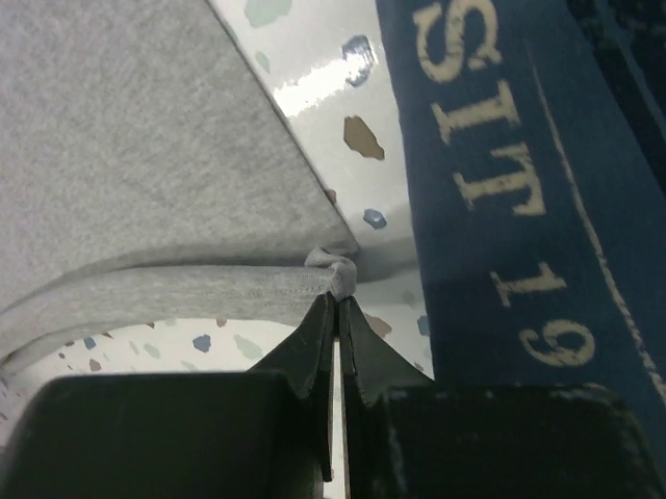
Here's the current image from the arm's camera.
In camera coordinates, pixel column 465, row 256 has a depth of 98 mm.
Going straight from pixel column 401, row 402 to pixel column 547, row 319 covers 72 mm.
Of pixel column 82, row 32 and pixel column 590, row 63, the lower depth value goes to pixel column 590, row 63.
